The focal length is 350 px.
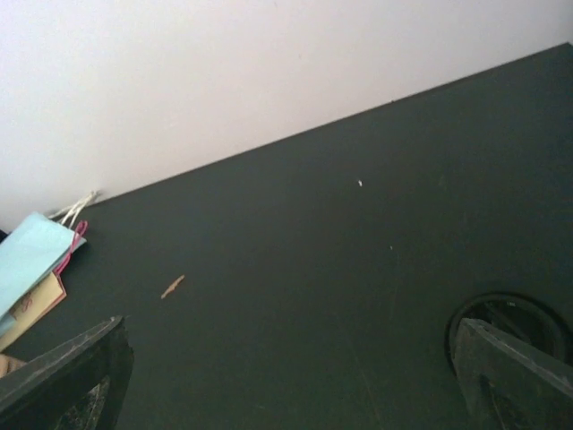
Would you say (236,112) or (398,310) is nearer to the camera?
(398,310)

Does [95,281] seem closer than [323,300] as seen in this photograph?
No

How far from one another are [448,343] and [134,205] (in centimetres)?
56.4

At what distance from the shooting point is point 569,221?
1.056ft

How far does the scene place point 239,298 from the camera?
16.42 inches

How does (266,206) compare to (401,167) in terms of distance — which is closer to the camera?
(401,167)

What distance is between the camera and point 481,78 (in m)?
0.496

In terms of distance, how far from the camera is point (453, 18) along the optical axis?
1.547ft

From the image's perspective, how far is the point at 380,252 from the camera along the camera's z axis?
38.2 centimetres

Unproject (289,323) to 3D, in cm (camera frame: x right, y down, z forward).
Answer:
(0.7, 11.4, 37.0)

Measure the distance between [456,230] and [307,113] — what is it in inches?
12.53

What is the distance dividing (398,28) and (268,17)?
18.1cm

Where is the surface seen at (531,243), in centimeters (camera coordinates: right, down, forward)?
(23.2, 2.5, 32.4)

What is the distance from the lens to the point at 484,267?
0.326 meters

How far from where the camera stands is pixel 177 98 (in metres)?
0.562

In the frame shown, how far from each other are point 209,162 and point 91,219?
26.0cm

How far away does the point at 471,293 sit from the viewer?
31.6 cm
